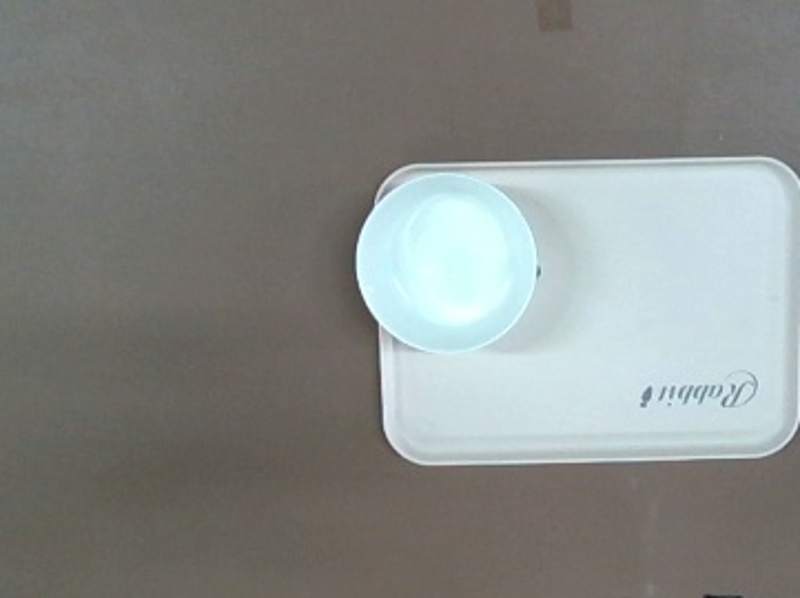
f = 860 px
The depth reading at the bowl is 60.3cm.
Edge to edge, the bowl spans 12.0cm.
